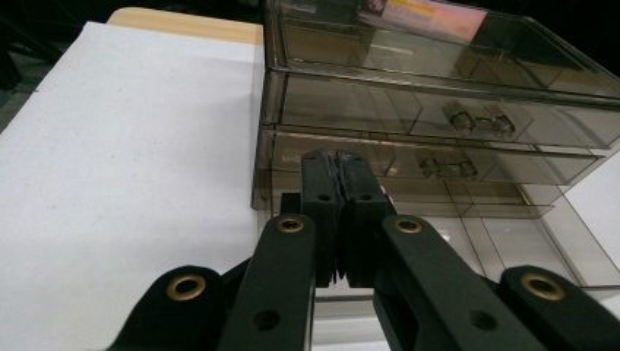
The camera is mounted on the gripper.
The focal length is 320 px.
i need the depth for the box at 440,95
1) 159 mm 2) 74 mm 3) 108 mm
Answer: 1
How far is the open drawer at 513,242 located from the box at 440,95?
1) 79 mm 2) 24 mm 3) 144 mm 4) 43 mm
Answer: 3
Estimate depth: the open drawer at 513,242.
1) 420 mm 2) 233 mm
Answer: 2
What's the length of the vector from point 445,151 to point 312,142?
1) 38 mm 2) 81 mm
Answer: 2
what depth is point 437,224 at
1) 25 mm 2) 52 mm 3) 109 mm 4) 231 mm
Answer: 4
